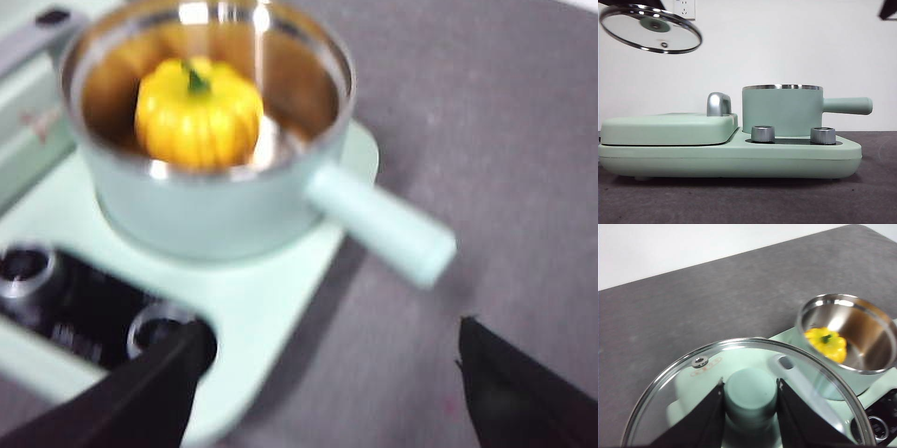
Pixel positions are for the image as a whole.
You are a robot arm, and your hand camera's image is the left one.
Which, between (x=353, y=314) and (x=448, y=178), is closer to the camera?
(x=353, y=314)

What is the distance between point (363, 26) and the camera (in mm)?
565

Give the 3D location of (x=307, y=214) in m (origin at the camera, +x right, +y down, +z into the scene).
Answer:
(0.005, -0.005, 0.314)

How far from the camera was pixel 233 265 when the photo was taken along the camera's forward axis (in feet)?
1.051

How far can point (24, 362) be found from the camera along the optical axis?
0.920 feet

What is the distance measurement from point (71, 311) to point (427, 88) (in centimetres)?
37.6

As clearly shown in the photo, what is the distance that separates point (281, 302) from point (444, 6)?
45.1 cm

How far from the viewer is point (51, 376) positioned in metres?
0.277

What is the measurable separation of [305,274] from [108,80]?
0.542 ft

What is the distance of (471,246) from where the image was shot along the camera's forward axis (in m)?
0.410

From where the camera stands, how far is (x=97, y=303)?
0.301 metres

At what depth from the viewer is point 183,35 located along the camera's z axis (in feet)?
1.135

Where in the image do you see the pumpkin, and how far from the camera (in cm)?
(199, 111), 32.6 cm

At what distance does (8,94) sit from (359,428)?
29.3cm

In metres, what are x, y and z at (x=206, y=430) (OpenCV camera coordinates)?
(-0.044, 0.100, 0.266)

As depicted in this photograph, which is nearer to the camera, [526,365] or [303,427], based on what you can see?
[526,365]

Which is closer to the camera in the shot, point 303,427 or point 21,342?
point 21,342

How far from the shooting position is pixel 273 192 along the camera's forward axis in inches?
10.75
